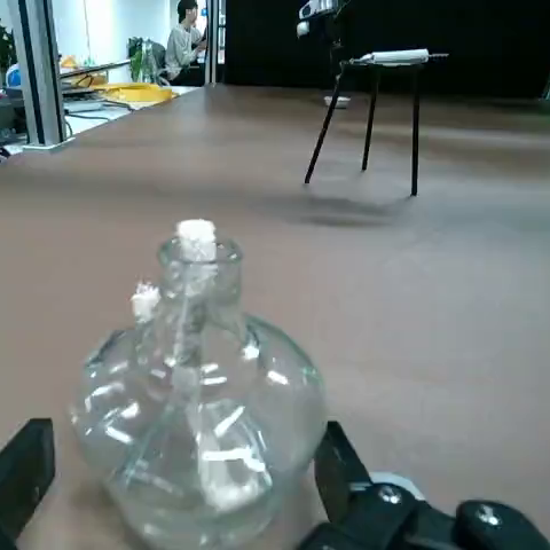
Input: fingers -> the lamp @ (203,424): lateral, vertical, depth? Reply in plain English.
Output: I'd say 7mm right, 18mm up and 38mm back.
